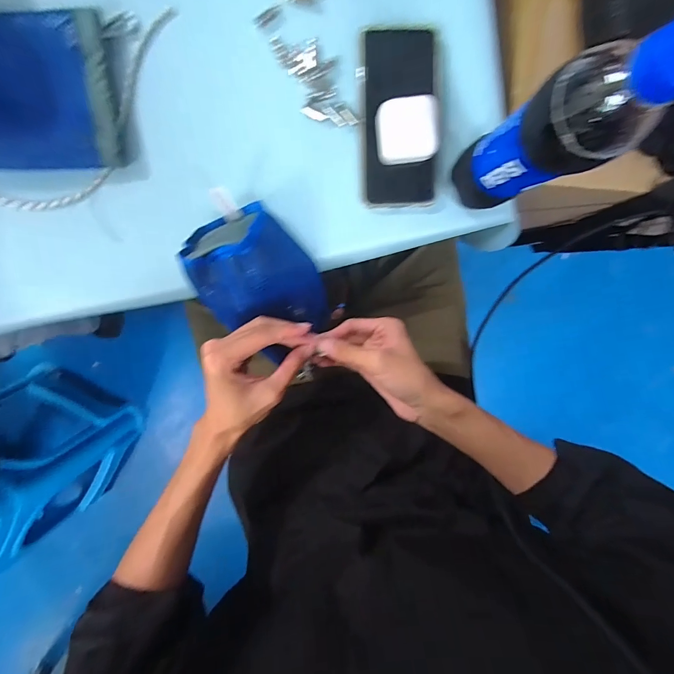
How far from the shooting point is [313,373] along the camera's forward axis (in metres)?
0.482

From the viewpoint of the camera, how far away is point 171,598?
1.121ft

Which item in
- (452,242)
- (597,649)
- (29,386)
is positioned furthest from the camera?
(29,386)

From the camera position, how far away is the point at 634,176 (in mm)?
444

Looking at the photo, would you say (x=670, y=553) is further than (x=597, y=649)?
Yes

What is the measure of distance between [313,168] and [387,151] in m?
0.077

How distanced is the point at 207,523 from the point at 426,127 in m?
0.704

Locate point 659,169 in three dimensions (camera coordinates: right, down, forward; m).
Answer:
(0.375, -0.195, 0.425)

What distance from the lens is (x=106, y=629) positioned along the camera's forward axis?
1.130 feet

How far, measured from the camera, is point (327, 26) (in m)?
0.354

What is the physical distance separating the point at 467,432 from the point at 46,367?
4.173ft

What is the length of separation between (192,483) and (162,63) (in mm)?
415

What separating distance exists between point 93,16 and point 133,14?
0.034 meters

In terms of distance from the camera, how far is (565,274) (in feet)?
4.261

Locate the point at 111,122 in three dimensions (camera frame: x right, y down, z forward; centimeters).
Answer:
(-21.9, -20.9, 35.5)

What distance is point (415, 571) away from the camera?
30.3 centimetres

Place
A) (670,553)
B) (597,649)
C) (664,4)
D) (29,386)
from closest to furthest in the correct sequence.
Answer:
1. (597,649)
2. (670,553)
3. (664,4)
4. (29,386)

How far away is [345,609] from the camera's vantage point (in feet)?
0.894

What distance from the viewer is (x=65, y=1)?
34.8 centimetres

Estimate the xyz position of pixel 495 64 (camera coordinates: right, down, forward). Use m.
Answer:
(0.161, -0.276, 0.371)

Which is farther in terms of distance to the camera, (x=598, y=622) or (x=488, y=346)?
(x=488, y=346)

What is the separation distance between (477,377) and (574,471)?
135.0 cm

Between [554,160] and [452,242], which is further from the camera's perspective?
[452,242]
